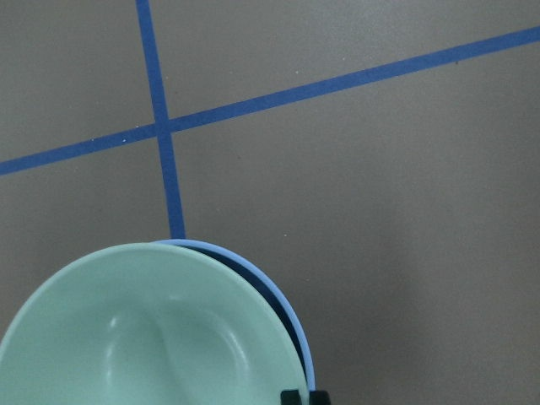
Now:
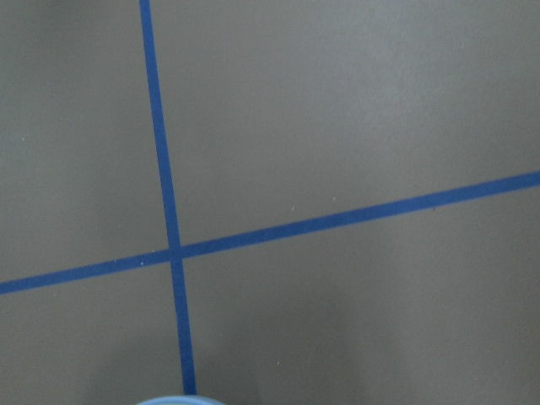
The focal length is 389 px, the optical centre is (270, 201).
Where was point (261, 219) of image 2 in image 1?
[261, 85]
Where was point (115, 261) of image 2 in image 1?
[93, 140]
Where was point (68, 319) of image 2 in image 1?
[39, 206]
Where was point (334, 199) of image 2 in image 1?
[344, 59]
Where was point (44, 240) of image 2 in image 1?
[10, 123]
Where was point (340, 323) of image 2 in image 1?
[354, 191]
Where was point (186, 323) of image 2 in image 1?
[177, 202]
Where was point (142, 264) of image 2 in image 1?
[124, 142]
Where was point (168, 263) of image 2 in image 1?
[154, 139]
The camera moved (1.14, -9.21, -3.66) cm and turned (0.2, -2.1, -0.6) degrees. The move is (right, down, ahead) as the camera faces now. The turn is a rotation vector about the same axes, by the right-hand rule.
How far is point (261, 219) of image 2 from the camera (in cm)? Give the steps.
Match in image 1: (261, 85)
Lens distortion: small
Without the rotation = (261, 85) rotated by (-0.2, 2.1, 0.6) degrees = (276, 86)
Parallax in y = 86 - 219 = -133 px
Pixels from centre = 86 - 201 = -115 px
Depth = (focal length * move down - pixels from centre * move ahead) / parallax = (389 * (-9.21) - (-115) * (-3.66)) / (-133) = (-3582.69 - 420.9) / (-133) = -4003.59 / (-133) = 30.1 cm
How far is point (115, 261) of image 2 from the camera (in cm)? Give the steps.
Match in image 1: (93, 140)
Lens distortion: small
Without the rotation = (93, 140) rotated by (-0.2, 2.1, 0.6) degrees = (111, 141)
Parallax in y = 141 - 261 = -120 px
Pixels from centre = 141 - 201 = -60 px
Depth = (focal length * move down - pixels from centre * move ahead) / parallax = (389 * (-9.21) - (-60) * (-3.66)) / (-120) = (-3582.69 - 219.6) / (-120) = -3802.29 / (-120) = 31.7 cm
